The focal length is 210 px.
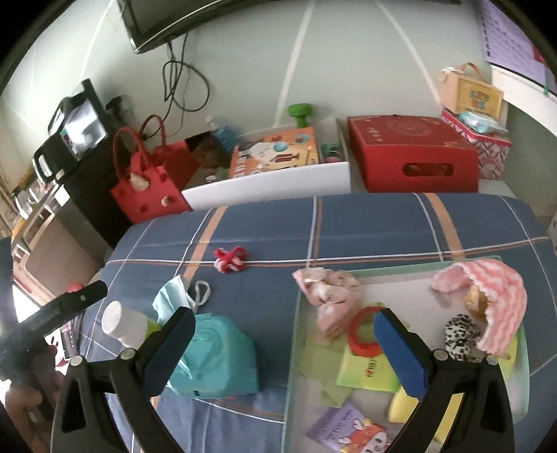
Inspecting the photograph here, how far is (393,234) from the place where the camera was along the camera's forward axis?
0.973 ft

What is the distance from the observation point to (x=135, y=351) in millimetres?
62

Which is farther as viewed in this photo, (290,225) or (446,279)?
(290,225)

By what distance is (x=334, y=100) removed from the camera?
53.4 centimetres

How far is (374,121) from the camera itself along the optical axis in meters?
0.494

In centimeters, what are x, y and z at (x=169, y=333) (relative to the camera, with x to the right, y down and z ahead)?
(-4.8, 3.7, 7.7)

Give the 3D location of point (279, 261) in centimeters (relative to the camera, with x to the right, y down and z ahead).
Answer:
(-0.3, 2.3, 31.8)

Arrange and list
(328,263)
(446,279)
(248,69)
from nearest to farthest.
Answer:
(446,279) < (328,263) < (248,69)

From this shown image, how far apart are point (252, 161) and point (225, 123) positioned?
0.264 meters

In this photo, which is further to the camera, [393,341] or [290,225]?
[290,225]

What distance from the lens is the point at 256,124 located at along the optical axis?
631mm

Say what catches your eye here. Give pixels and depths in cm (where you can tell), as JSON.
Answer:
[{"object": "white tray", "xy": [400, 289], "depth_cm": 23.4}, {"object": "yellow sponge", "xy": [404, 404], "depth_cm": 13.1}, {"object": "teal pack", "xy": [216, 355], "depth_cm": 16.3}, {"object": "pink striped cloth", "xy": [494, 300]}, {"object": "red ring", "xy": [366, 331]}, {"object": "pink floral cloth", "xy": [327, 296], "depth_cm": 20.6}]

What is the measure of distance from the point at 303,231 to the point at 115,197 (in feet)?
2.017

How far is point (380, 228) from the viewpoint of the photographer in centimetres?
31.1

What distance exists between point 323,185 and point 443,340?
1.165ft

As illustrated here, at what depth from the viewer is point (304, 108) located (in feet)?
1.723

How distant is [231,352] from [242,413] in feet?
0.340

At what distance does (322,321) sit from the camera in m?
0.202
